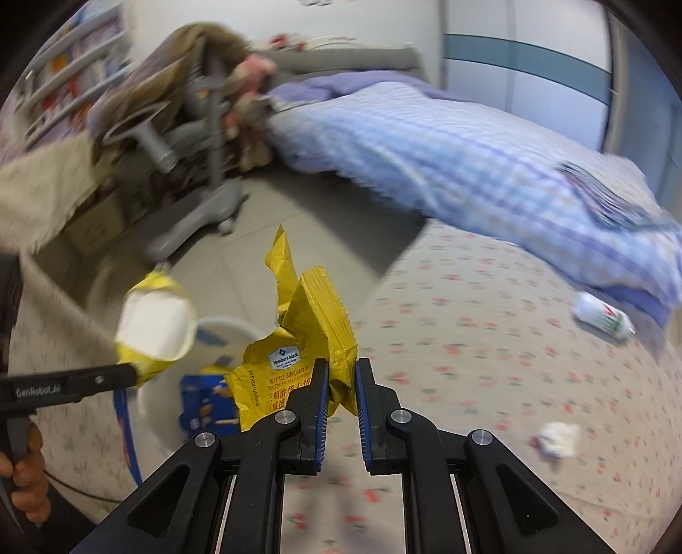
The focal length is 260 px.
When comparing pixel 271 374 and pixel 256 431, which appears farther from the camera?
pixel 271 374

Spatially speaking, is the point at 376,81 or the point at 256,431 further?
the point at 376,81

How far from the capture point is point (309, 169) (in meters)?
1.002

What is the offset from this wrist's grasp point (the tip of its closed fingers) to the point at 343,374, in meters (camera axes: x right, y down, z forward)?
(-0.001, -0.002, -0.012)

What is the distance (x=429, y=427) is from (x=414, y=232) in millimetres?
915

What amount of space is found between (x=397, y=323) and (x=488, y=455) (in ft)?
0.733

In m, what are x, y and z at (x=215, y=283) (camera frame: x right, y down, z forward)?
(-0.421, -0.055, 0.796)

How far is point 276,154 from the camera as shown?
4.408 ft

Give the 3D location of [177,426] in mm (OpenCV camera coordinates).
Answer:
(-214, 164, 262)

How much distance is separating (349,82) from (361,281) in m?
1.112

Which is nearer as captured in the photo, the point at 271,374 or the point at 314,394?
the point at 314,394

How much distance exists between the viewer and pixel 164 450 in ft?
0.619

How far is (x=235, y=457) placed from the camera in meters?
0.063

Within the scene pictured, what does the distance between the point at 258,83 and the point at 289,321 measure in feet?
5.122

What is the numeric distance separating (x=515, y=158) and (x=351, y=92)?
1.067 m

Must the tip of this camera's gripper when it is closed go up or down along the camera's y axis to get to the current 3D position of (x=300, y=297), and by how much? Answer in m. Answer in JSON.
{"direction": "up", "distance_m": 0.038}

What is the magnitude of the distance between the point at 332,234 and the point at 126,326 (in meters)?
0.811

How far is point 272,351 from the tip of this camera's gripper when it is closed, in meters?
0.056

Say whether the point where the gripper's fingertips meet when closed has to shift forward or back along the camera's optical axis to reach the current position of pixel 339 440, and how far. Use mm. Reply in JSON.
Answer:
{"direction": "forward", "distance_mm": 69}

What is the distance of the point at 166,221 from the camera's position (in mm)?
919

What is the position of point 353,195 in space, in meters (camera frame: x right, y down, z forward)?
(0.047, -0.467, 1.108)

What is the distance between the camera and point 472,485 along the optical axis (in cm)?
5.1

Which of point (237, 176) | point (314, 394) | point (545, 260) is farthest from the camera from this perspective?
point (237, 176)

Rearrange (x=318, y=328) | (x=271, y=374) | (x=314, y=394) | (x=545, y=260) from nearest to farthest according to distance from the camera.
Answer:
(x=314, y=394) < (x=318, y=328) < (x=271, y=374) < (x=545, y=260)

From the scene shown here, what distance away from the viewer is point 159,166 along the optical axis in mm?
634

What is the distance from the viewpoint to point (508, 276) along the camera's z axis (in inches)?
11.87

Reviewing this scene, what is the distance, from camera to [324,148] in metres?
0.774
